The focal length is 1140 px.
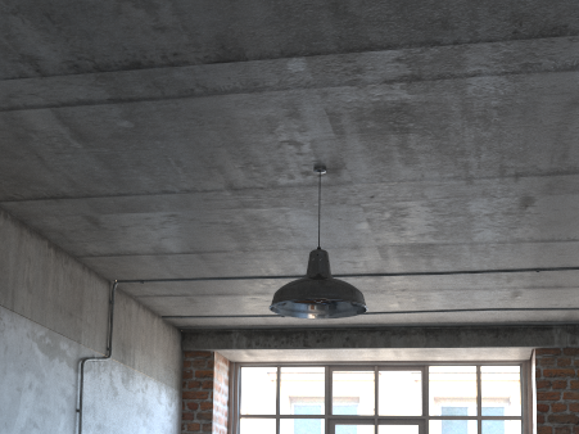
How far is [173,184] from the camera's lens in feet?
20.7

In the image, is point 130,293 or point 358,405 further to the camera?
point 358,405

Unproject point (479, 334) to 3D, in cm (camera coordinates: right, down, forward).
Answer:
(168, 105, 1033)

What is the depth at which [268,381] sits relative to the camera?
37.4 ft

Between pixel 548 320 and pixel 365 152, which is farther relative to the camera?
pixel 548 320

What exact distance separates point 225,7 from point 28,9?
0.55 metres

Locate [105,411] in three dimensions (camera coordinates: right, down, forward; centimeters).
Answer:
(-139, 147, 848)

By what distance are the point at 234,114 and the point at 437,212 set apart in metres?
1.95

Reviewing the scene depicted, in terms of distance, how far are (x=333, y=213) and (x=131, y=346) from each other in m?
2.98

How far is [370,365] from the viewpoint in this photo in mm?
11261

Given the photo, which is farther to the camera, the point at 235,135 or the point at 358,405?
the point at 358,405

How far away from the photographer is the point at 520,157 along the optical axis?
5868 millimetres

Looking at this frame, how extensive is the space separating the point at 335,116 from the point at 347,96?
236mm

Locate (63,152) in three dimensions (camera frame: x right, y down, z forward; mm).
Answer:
(-1154, -334, 5795)

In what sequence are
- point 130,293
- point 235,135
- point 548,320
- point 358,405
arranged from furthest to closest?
point 358,405 → point 548,320 → point 130,293 → point 235,135

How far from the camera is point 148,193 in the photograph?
6.48 meters

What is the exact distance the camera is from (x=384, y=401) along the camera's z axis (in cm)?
1117

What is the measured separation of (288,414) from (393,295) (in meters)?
2.65

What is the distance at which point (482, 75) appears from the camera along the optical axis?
4.87 metres

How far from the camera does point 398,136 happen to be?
18.3 ft

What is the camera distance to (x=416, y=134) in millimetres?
5545

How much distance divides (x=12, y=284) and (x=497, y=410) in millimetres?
5710

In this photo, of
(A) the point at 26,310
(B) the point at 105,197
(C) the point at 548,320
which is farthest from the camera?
(C) the point at 548,320
